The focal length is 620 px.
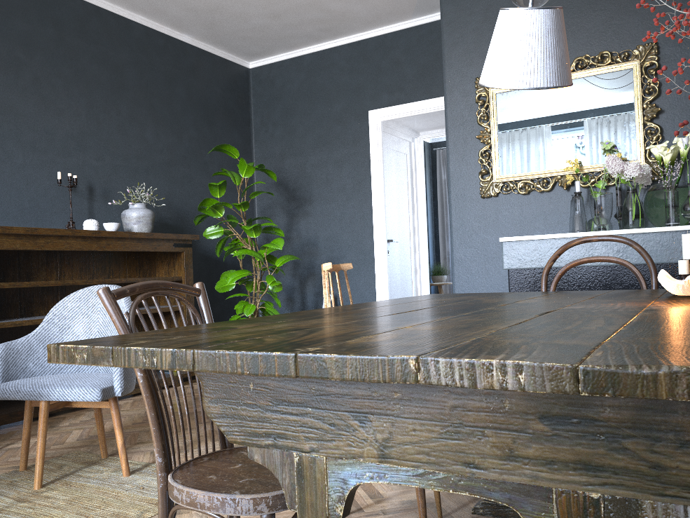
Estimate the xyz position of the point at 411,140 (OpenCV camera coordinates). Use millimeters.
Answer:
(678, -1206, 6343)

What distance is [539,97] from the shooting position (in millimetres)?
3783

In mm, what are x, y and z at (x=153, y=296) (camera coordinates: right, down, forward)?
(-463, 92, 1504)

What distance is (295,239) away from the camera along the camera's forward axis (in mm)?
6095

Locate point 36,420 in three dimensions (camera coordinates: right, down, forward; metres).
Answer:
(-1.88, 0.98, 3.77)

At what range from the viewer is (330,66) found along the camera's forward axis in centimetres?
589

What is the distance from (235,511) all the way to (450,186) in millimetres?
3197

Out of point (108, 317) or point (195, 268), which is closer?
point (108, 317)

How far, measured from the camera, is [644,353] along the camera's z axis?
0.62 metres

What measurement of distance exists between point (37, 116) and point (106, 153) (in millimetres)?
593

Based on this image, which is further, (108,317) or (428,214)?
(428,214)

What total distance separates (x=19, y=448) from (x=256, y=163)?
382cm

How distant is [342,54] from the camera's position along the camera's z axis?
582cm

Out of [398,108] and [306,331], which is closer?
[306,331]

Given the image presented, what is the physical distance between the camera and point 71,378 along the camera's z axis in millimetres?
2663

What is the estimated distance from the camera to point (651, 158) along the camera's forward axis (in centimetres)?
346

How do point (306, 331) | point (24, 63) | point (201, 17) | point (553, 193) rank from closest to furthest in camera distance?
point (306, 331) < point (553, 193) < point (24, 63) < point (201, 17)

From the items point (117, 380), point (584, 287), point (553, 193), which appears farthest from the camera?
point (553, 193)

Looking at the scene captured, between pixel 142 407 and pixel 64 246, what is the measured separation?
1.15 meters

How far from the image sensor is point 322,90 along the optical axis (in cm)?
594

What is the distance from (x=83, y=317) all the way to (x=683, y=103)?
10.9 feet

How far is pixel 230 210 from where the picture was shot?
6.01 metres

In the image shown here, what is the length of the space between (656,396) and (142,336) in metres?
0.79
